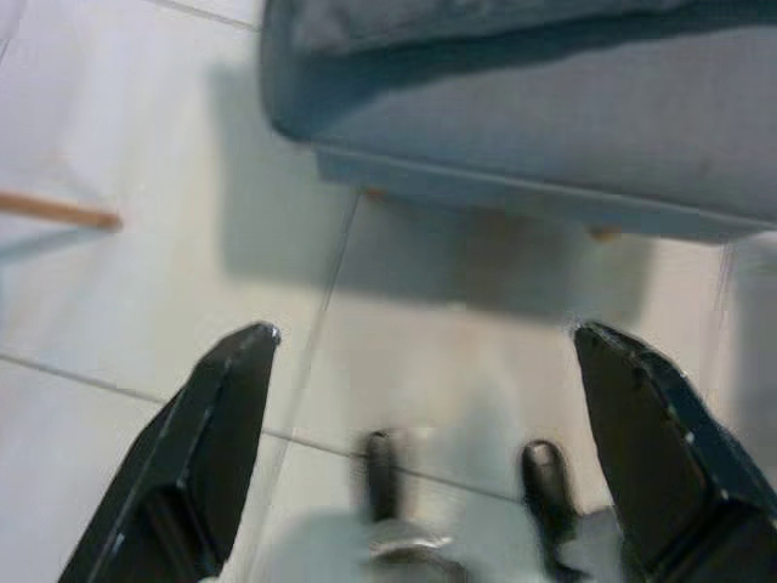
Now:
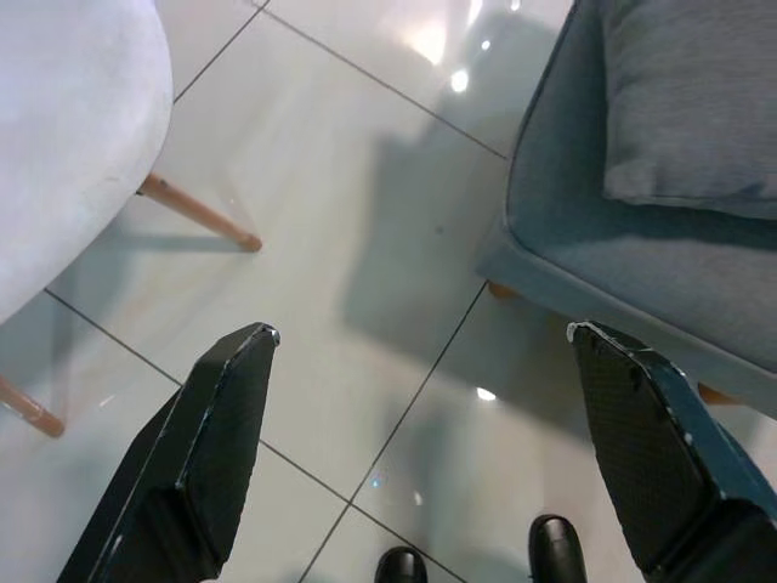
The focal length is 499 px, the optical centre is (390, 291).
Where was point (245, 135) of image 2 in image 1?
[64, 111]
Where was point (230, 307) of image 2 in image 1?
[109, 292]
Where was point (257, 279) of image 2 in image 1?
[128, 256]
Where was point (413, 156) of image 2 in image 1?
[247, 79]
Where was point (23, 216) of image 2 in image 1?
out of view
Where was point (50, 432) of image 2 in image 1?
out of view
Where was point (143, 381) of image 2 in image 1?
[49, 390]
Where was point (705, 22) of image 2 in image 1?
out of view
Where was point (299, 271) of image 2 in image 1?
[167, 234]
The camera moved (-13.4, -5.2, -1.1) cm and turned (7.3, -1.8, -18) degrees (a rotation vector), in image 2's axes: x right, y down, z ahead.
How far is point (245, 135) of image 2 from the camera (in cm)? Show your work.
Same point in image 1: (64, 111)
Lens distortion: small
Without the rotation = (64, 111) rotated by (-7.3, 1.8, 18) degrees = (157, 99)
Disparity in x = 157 - 245 = -88 px
Pixels from centre = 157 - 390 = -233 px
Depth = (focal length * move right - pixels from centre * move ahead) / disparity = (499 * (-13.4) - (-233) * (-1.1)) / (-88) = (-6686.6 - 256.3) / (-88) = -6942.9 / (-88) = 78.9 cm
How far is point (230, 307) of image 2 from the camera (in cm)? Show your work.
Same point in image 1: (109, 292)
Lens distortion: small
Without the rotation = (109, 292) rotated by (-7.3, 1.8, 18) degrees = (133, 271)
Disparity in x = 133 - 230 = -97 px
Pixels from centre = 133 - 390 = -257 px
Depth = (focal length * move right - pixels from centre * move ahead) / disparity = (499 * (-13.4) - (-257) * (-1.1)) / (-97) = (-6686.6 - 282.7) / (-97) = -6969.3 / (-97) = 71.8 cm
